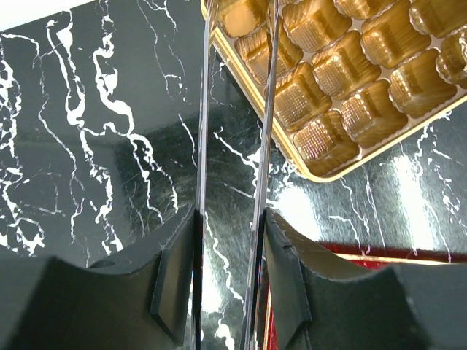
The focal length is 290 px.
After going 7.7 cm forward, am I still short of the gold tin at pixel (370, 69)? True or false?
True

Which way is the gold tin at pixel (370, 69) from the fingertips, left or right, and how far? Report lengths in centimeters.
11.0 cm right

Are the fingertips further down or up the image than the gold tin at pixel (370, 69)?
Down

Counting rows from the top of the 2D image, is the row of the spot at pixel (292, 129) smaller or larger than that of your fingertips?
Smaller

